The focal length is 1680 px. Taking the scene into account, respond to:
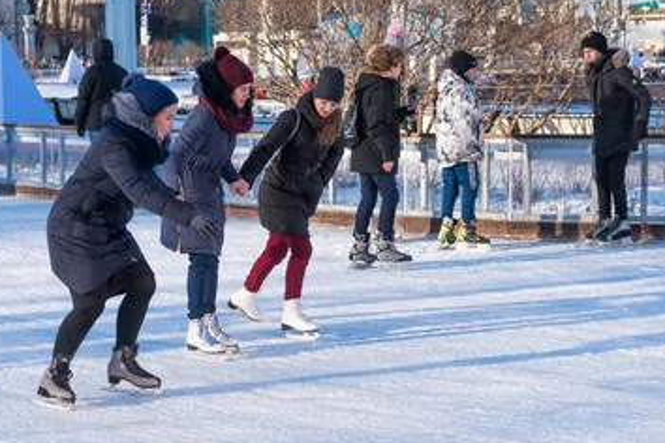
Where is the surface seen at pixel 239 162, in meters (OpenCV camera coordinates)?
(-0.74, -0.47, 13.28)

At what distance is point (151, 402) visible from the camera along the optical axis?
6261 millimetres

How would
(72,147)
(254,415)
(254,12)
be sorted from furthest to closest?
(254,12), (72,147), (254,415)

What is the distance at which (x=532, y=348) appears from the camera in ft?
24.5

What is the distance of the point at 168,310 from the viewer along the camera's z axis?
8.54m

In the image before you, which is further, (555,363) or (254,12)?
(254,12)

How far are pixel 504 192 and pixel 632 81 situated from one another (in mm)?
1386

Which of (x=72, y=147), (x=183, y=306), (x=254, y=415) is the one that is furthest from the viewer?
(x=72, y=147)

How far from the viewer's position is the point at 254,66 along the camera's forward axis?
23.7m

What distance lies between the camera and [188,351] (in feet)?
24.0

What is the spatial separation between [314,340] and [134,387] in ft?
4.36

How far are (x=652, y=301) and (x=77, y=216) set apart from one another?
386cm

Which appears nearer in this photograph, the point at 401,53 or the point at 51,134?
the point at 401,53

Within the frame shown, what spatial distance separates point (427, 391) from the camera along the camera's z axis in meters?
6.45

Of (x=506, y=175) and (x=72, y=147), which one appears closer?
(x=506, y=175)

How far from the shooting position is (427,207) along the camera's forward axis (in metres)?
12.3

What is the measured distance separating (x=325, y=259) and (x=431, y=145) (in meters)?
1.99

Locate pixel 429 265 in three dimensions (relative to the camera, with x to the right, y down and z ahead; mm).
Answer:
(596, 272, 10341)

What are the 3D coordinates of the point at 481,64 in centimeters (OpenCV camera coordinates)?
(181, -190, 2046)

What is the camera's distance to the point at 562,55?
68.1ft

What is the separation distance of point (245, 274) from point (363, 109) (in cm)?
121

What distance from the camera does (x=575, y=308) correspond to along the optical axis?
8592 mm

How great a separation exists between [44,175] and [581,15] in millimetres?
9348
